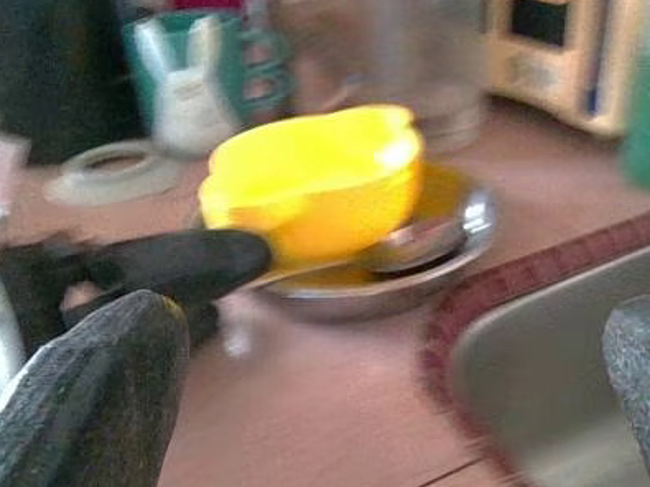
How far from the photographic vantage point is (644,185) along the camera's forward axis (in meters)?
0.398

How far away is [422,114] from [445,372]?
231mm

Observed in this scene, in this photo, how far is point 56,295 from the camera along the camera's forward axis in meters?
0.226

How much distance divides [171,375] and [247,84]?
1.370 ft

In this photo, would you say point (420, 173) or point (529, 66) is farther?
point (529, 66)

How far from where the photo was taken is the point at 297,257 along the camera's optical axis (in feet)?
1.066

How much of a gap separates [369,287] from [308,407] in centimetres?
6.6

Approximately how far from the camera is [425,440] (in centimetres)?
24.5

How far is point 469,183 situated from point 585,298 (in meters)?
0.091

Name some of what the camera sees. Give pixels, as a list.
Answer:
- bowl (313, 183)

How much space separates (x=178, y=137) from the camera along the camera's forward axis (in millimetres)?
481

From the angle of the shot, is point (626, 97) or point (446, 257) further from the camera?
point (626, 97)

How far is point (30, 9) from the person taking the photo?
1.542 ft

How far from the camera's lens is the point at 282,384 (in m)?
0.279

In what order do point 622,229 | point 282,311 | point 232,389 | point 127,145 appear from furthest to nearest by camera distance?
point 127,145, point 622,229, point 282,311, point 232,389

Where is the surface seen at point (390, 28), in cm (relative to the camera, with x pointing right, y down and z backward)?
(4.5, -14.5, -45.2)

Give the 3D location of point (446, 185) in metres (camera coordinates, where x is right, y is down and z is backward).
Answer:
(0.065, -0.031, -0.354)

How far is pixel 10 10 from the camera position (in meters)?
0.468
